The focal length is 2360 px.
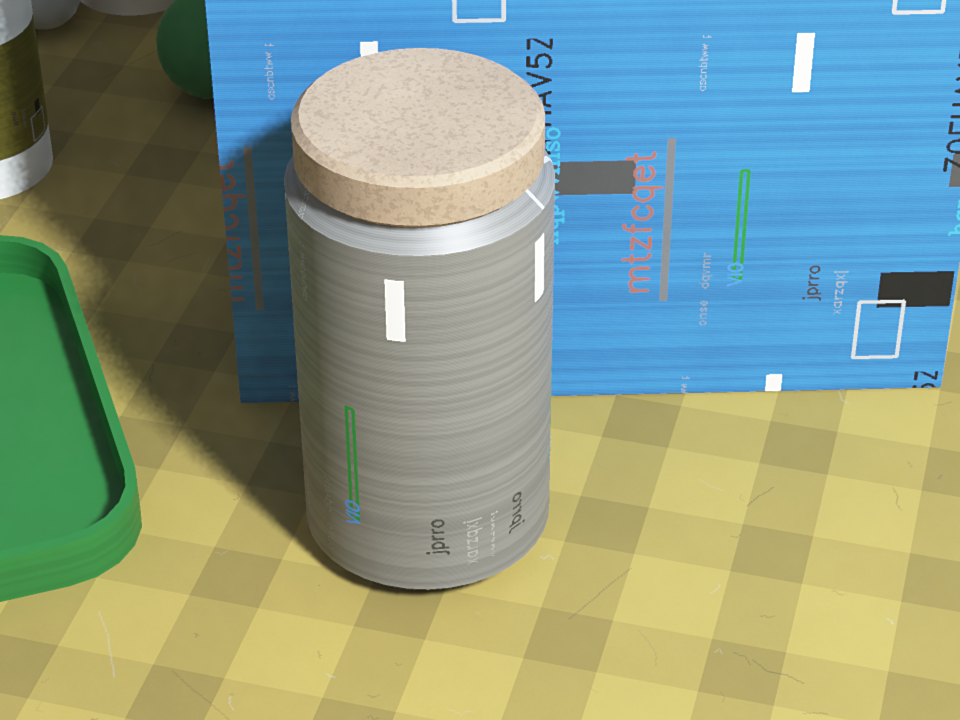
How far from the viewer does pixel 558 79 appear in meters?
0.645

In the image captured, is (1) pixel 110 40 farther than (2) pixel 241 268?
Yes

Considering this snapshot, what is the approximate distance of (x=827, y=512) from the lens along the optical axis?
673 millimetres

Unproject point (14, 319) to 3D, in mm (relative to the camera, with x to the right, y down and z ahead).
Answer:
(-146, -13, 742)

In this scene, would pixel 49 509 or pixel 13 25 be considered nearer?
pixel 49 509

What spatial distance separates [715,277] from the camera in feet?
2.258

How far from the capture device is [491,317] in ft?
1.935

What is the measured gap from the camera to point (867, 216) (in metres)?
0.676

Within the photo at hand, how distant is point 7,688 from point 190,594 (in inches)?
2.24

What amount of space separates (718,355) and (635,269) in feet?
0.137

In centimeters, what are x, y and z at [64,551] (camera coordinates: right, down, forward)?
(-11.3, 5.2, 64.3)

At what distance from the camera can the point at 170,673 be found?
62.5 cm

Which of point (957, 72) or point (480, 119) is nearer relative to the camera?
point (480, 119)

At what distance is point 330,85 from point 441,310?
0.065 meters

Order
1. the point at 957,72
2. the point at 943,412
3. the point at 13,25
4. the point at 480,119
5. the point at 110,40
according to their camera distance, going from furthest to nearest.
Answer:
the point at 110,40, the point at 13,25, the point at 943,412, the point at 957,72, the point at 480,119

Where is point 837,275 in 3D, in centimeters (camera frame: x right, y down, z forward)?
(10.4, -2.5, 68.9)

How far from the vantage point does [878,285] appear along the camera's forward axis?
692mm

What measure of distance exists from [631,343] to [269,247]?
112mm

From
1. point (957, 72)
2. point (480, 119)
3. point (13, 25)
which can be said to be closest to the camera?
point (480, 119)

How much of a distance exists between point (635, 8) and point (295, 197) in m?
0.111

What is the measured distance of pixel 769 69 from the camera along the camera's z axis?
645mm

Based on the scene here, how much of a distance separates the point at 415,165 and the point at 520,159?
0.026 meters

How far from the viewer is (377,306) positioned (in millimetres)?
583
